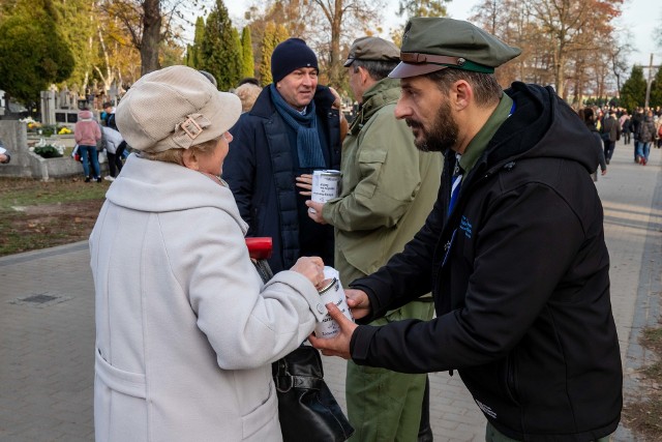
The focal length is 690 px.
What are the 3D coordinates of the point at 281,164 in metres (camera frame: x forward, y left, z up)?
(4.03, 0.29, 0.33)

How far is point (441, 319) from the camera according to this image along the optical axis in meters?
1.97

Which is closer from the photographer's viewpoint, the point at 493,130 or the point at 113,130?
the point at 493,130

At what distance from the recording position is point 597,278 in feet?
6.31

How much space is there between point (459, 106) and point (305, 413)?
1103mm

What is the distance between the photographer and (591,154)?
6.17 feet

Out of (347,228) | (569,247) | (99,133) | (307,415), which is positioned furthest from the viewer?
(99,133)

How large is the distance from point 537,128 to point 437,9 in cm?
3570

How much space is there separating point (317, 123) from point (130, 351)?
265 centimetres

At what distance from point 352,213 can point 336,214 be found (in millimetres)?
139

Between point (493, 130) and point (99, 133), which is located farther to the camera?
point (99, 133)

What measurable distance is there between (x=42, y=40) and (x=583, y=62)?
32.5 meters

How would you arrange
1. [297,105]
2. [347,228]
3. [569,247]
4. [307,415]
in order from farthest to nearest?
[297,105] > [347,228] > [307,415] > [569,247]

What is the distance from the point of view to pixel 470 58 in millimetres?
1967

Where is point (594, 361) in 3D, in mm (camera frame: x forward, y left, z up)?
(1911, -732, -391)

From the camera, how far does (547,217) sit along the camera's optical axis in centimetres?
175

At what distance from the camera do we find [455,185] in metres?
2.36

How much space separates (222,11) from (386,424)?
4195 cm

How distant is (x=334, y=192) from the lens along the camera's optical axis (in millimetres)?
3719

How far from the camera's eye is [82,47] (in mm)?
48469

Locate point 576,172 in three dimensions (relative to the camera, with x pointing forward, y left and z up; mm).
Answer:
(1830, -654, 130)

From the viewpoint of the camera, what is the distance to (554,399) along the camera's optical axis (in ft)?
6.24

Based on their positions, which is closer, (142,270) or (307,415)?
(142,270)
